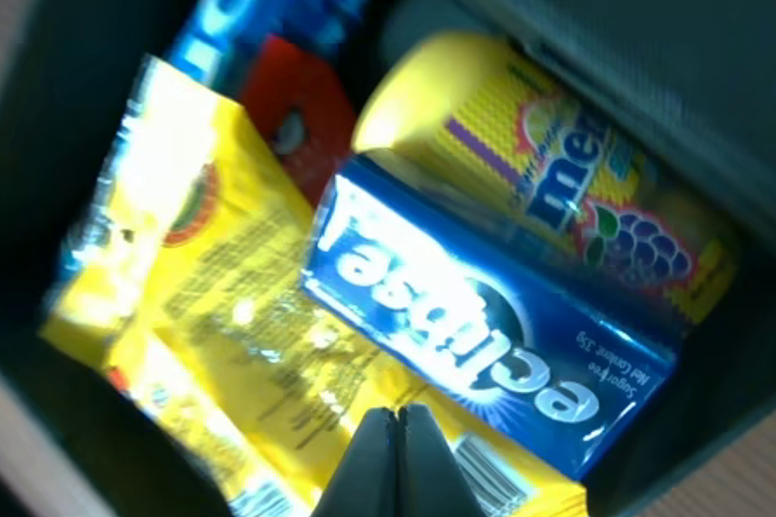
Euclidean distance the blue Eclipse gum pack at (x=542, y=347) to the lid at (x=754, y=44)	0.067 m.
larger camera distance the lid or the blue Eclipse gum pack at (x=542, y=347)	The blue Eclipse gum pack.
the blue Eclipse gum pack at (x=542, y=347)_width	0.039 m.
